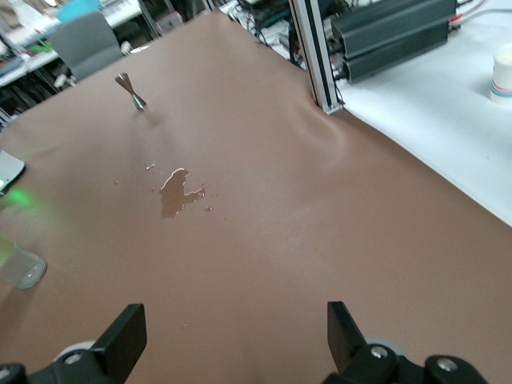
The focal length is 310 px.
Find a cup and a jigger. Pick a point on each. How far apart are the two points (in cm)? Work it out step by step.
Cup: pixel (22, 268), depth ≈ 65.2 cm
Jigger: pixel (122, 79), depth ≈ 101.6 cm
Offset across the image ≈ 53.8 cm
Depth offset = 101.6 - 65.2 = 36.4 cm
Distance = sqrt(offset across the image^2 + depth offset^2) = sqrt(53.8^2 + 36.4^2) = 65.0 cm
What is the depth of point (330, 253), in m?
0.48
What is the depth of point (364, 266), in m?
0.45
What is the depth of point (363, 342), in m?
0.11
